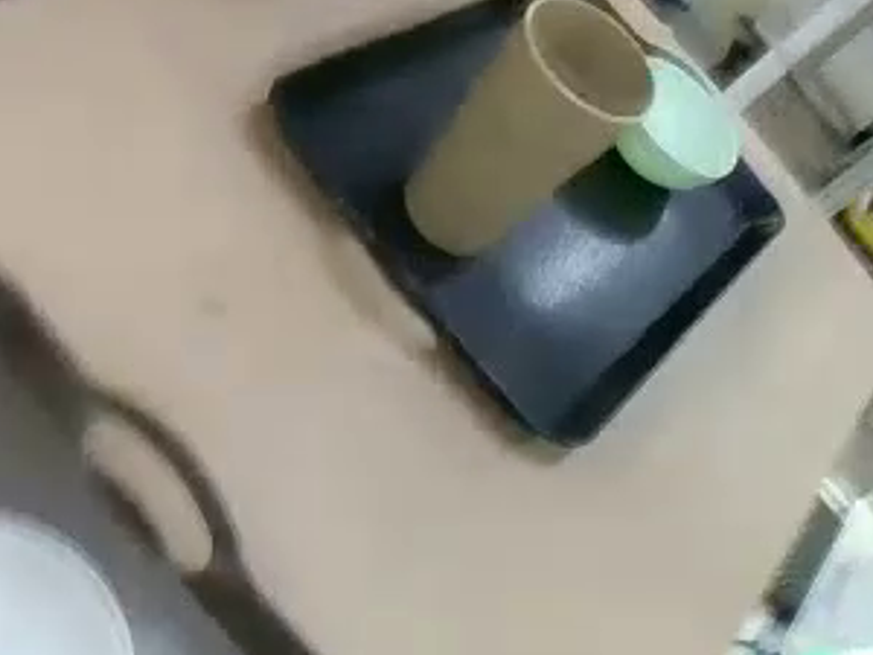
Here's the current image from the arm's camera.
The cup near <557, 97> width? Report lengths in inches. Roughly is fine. 3 in
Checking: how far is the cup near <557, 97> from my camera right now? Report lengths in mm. 518 mm
